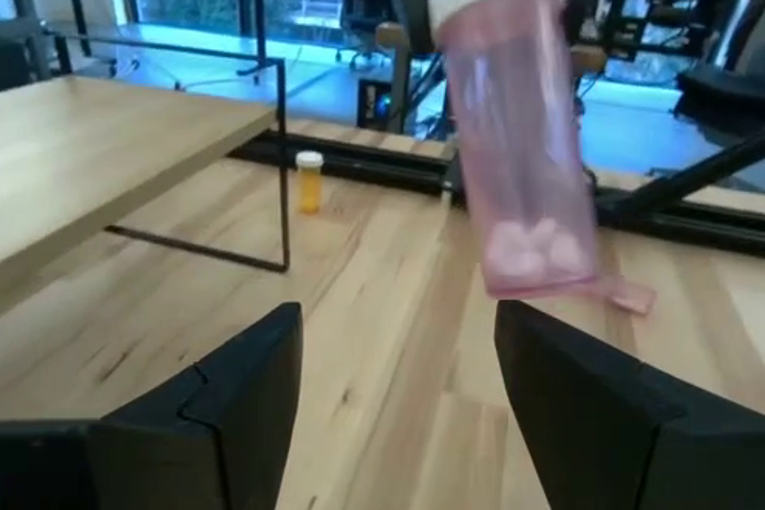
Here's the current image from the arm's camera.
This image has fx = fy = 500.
Input: how much distance between gripper fingers and the white-capped translucent pink bottle at pixel (x=518, y=156)
A. 75 millimetres B. 14 millimetres C. 25 millimetres D. 43 millimetres
Output: D
